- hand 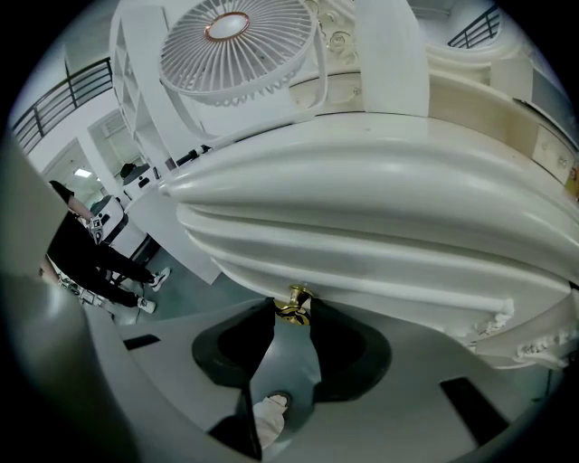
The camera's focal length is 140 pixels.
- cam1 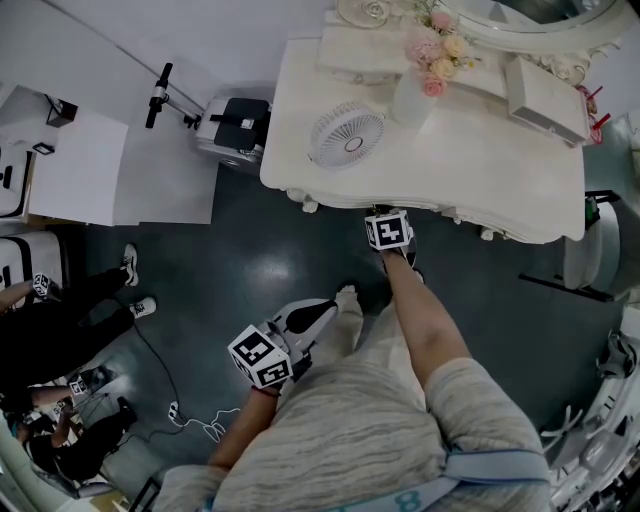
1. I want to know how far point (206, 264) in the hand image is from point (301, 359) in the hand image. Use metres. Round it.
0.84 m.
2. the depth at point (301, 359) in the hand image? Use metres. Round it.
0.44 m.
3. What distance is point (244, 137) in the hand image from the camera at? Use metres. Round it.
0.11 m.
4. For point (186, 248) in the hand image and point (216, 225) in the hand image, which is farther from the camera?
Point (186, 248) in the hand image.
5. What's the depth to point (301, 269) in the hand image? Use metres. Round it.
0.08 m.
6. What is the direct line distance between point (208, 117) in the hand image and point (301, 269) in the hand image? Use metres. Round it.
0.88 m.
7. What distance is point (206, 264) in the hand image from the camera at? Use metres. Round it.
0.89 m.
